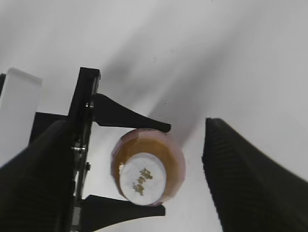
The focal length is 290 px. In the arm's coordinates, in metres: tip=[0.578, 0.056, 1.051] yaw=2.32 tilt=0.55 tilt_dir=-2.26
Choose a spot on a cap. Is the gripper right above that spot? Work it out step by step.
Cap: pixel (143, 177)
Spot straight below the gripper: (148, 127)
Gap right in the picture ≈ -0.002 m
Gap up in the picture ≈ -0.028 m
Picture right, in the arm's axes = (cos(yaw), sin(yaw)) = (cos(2.32), sin(2.32)) = (-0.681, 0.732)
Picture up, in the arm's axes = (-sin(yaw), cos(yaw)) = (-0.732, -0.681)
Move = gap right * picture right + gap up * picture up = -0.002 * (-0.681, 0.732) + (-0.028) * (-0.732, -0.681) = (0.022, 0.018) m
Goal = tip + move = (0.578, 0.056) + (0.022, 0.018) = (0.600, 0.074) m
Distance to move = sqrt(0.022^2 + 0.018^2) = 0.028 m
Lined up (within 0.02 m)? 0.028 >= 0.02, so no
